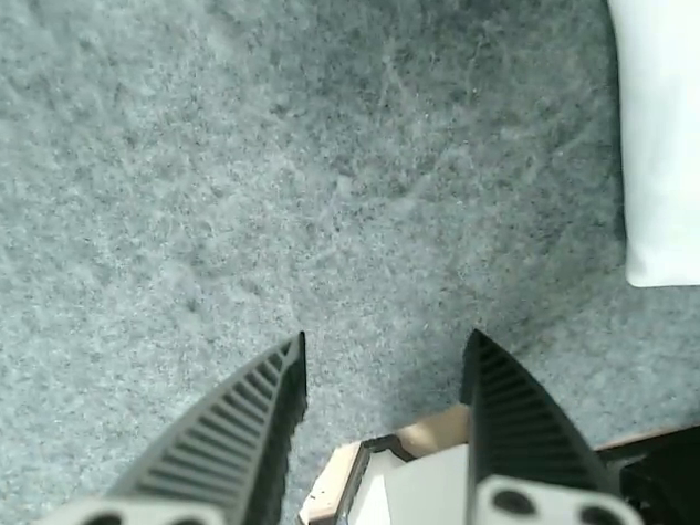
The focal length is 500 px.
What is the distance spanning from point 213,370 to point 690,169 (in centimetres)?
19.6

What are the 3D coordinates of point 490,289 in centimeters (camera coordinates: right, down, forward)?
(5.6, 1.1, 19.9)

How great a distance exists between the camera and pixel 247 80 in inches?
6.18

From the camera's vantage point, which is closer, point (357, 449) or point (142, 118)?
point (142, 118)

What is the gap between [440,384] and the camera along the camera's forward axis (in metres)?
0.217

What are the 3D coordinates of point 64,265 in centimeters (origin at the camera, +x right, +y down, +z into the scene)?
(-10.3, 0.1, 18.1)

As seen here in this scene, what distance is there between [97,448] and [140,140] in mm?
144

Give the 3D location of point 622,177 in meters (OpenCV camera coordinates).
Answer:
(0.098, -0.031, 0.181)

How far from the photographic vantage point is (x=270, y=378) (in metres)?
0.109

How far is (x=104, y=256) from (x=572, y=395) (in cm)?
20.7

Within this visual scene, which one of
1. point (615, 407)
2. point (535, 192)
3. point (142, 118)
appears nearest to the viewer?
point (142, 118)

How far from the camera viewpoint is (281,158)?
16.8 cm

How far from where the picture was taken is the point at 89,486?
0.234 m

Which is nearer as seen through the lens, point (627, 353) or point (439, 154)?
point (439, 154)

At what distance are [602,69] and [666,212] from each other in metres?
0.059

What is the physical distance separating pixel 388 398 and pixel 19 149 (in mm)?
166

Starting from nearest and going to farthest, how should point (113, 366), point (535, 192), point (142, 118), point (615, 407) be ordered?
point (142, 118) < point (535, 192) < point (113, 366) < point (615, 407)

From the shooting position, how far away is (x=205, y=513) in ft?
0.242

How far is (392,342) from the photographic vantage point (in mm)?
205

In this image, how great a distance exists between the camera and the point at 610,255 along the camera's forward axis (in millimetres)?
197

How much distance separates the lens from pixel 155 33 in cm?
15.0

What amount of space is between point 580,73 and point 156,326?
6.96 inches
